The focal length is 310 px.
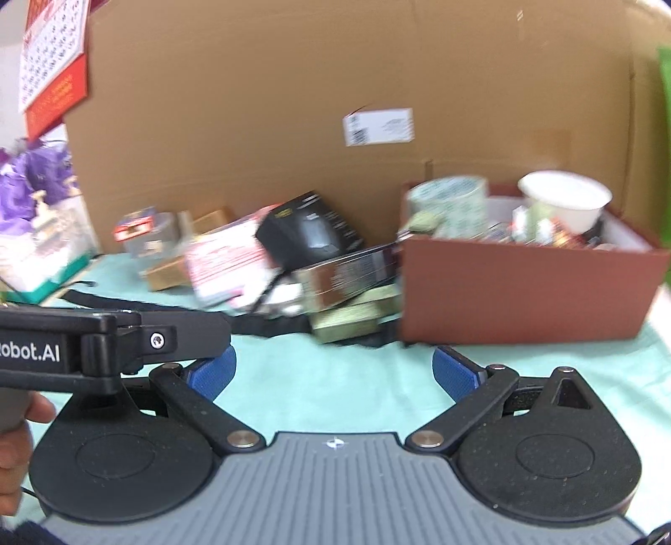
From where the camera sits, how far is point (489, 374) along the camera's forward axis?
89 mm

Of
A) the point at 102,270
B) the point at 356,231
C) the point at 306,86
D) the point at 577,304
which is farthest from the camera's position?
the point at 102,270

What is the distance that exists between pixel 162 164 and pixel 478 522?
0.494 meters

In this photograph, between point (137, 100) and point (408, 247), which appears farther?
point (137, 100)

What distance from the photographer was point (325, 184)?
0.367 metres

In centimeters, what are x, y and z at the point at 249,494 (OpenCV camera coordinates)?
(-1.5, 3.6, 4.1)

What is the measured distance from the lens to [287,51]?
0.940ft

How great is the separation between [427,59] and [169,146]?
1.167ft

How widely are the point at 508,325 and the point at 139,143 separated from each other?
20.73 inches

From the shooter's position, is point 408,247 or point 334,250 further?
point 334,250

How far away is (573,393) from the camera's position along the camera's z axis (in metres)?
0.071

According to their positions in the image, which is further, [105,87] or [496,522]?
[105,87]

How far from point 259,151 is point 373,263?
19.8 cm

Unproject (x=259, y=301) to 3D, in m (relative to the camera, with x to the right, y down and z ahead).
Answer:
(-0.080, 0.025, 0.308)

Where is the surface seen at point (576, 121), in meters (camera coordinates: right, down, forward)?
(0.297, -0.194, 0.269)

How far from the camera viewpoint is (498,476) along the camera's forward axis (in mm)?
43

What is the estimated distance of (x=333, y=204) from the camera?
378 millimetres

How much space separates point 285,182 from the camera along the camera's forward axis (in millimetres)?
372

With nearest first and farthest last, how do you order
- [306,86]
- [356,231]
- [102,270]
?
1. [306,86]
2. [356,231]
3. [102,270]

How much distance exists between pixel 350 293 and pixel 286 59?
275 mm

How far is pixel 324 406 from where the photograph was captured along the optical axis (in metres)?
0.217

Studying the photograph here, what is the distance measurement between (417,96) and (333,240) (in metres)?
0.191

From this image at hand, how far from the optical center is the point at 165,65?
31.7 centimetres
